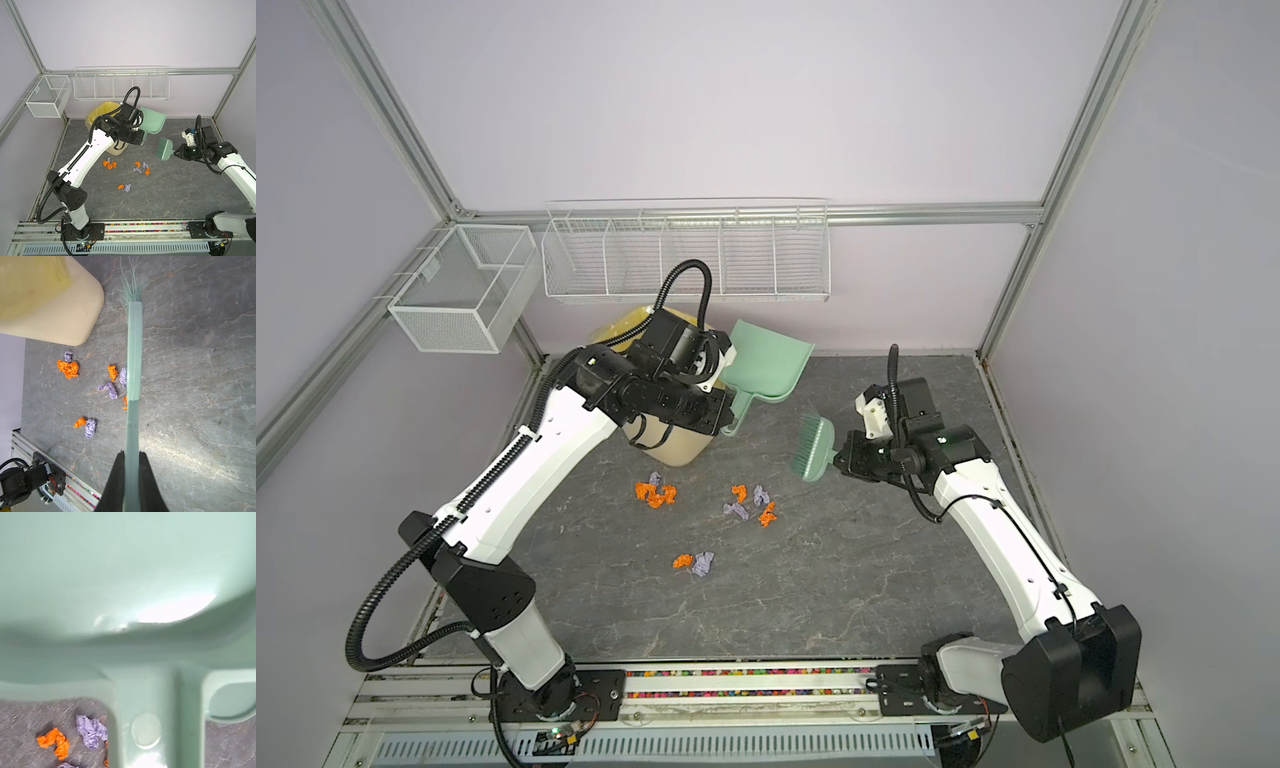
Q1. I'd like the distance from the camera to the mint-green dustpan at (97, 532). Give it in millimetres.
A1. ~97 mm.

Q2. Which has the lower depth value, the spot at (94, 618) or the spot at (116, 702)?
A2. The spot at (116, 702).

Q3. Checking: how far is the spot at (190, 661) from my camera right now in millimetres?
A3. ~93 mm.

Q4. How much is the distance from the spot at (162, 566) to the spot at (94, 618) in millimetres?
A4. ~28 mm.

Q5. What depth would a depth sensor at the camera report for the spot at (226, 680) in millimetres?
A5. ~88 mm.

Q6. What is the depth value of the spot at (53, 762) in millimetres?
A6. ~344 mm.

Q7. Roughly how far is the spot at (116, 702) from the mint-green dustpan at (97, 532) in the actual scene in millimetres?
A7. ~50 mm.

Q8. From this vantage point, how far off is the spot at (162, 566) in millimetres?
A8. ~105 mm.

